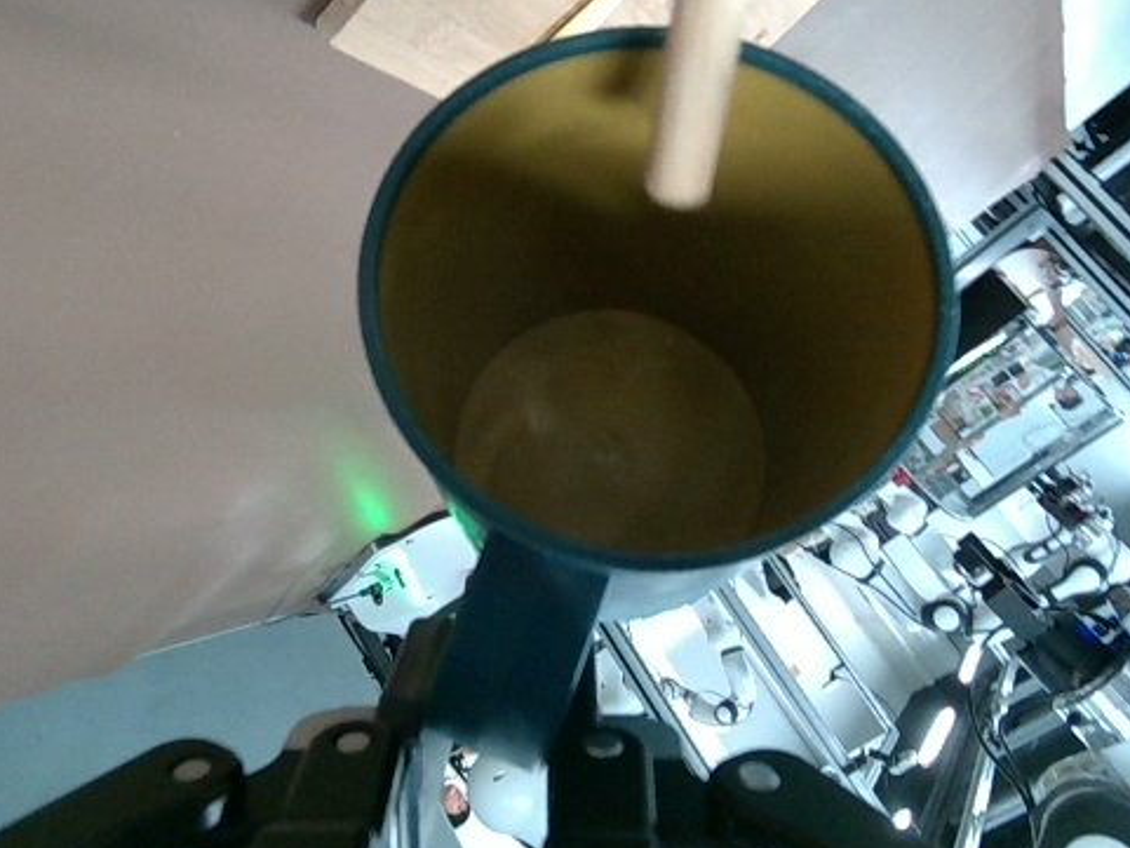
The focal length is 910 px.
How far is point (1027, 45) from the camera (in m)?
1.004
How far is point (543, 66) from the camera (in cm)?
12.3
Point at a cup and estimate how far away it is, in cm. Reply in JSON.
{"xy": [640, 393], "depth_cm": 18.5}
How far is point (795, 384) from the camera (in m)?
0.161
